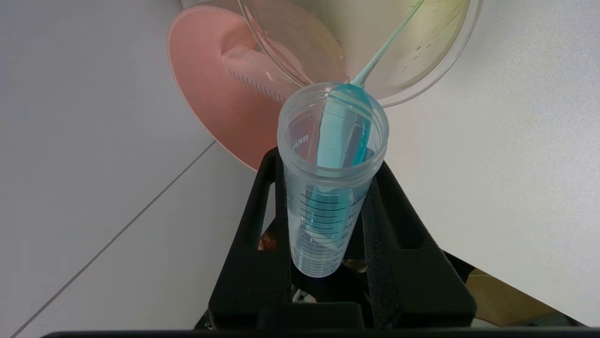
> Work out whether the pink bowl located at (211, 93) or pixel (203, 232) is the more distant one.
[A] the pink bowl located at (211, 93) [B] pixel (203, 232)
B
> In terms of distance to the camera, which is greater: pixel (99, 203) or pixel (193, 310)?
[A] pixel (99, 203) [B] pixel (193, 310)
B
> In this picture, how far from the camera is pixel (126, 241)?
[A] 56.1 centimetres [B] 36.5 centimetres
B
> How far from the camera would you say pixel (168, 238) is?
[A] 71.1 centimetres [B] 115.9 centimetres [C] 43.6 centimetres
C
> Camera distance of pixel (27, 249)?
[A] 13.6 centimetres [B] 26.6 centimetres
B
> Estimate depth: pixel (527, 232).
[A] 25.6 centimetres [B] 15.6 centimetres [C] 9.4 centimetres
A
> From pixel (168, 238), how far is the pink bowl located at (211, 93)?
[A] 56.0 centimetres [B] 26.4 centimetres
B
